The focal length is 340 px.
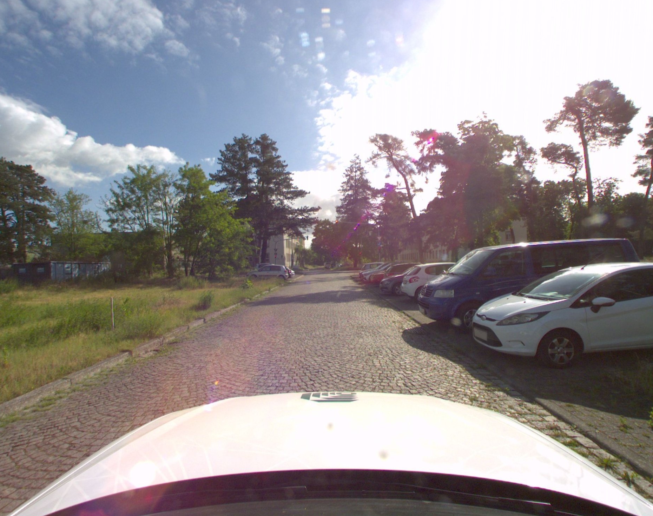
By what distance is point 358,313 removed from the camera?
398 inches

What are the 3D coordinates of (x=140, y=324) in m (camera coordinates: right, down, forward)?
(-4.12, 1.47, 7.50)

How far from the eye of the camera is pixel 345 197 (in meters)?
73.1

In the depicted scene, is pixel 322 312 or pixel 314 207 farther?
pixel 314 207

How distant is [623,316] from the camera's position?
5081 mm

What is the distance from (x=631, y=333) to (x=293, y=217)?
47.7 meters

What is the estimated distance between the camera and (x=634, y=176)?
53.3m

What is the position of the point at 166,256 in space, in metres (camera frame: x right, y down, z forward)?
(-13.96, -0.15, 29.49)

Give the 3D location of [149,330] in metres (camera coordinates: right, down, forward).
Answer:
(-3.88, 1.57, 7.37)

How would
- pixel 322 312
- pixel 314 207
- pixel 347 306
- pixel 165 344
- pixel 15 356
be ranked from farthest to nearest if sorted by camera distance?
1. pixel 314 207
2. pixel 347 306
3. pixel 322 312
4. pixel 165 344
5. pixel 15 356

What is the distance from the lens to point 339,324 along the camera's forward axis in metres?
8.50

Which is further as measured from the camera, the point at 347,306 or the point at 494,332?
the point at 347,306

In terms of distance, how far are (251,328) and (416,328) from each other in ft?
13.4

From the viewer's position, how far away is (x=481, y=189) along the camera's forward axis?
108 feet

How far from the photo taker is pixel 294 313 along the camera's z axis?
409 inches

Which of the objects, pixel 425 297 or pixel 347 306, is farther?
pixel 347 306

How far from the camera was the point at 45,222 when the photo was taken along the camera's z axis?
59.2 metres

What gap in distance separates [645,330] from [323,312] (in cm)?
717

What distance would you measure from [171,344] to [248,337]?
156 cm

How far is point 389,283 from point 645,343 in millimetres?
10887

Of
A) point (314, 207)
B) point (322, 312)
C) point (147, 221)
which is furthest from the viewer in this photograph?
point (314, 207)

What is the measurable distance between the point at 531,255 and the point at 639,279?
2.40 meters

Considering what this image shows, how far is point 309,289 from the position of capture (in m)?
19.8
